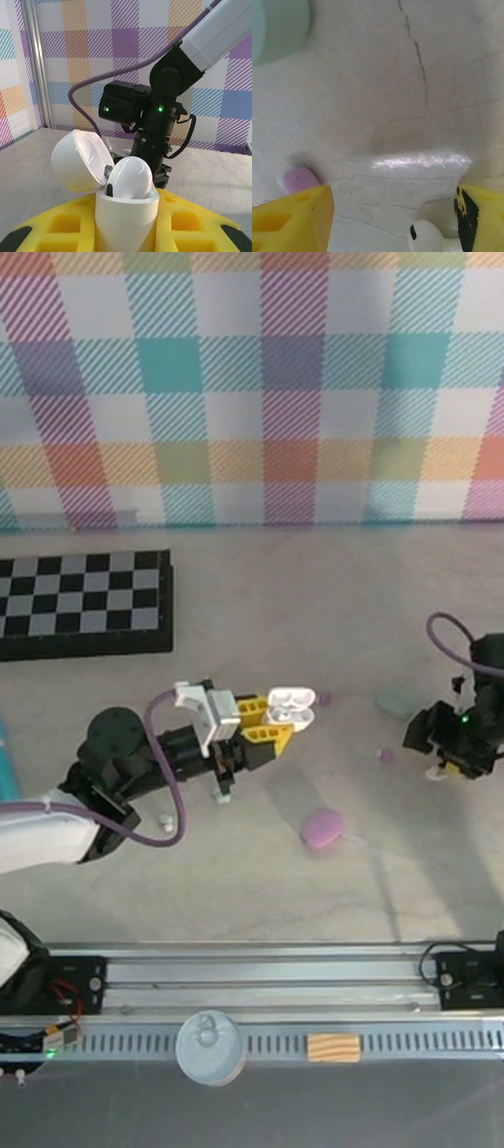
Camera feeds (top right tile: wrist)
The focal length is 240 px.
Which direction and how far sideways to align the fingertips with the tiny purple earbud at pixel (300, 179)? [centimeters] Left by 4.5 centimeters.
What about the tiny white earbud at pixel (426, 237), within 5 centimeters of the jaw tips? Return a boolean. True
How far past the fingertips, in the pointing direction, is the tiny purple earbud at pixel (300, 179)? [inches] 0.8 inches.
